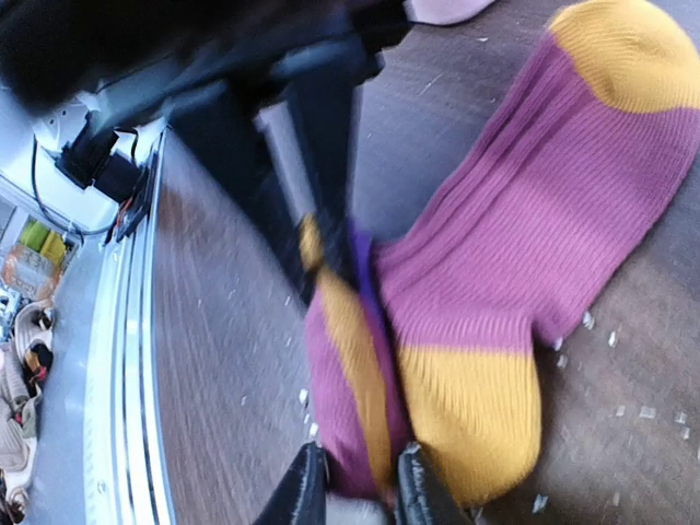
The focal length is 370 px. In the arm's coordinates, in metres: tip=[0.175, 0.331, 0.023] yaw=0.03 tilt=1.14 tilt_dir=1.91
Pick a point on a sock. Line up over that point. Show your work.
Sock: at (582, 159)
Going straight down, the gripper lands at: (361, 458)
Offset right in the image ≈ 0.085 m
Offset up in the image ≈ 0.076 m
Image right, in the arm's axes = (cos(yaw), sin(yaw)) = (cos(0.03), sin(0.03)) = (1.000, 0.030)
Image up, in the arm's axes = (-sin(yaw), cos(yaw)) = (-0.030, 1.000)
Move = offset right × image right + offset up × image up = 0.085 × (1.000, 0.030) + 0.076 × (-0.030, 1.000) = (0.083, 0.079) m
New position = tip + move = (0.175, 0.331) + (0.083, 0.079) = (0.258, 0.410) m
Length of the move = √(0.083² + 0.079²) = 0.115 m
Lined up before moving (within 0.02 m)? 0.115 ≥ 0.02, so no
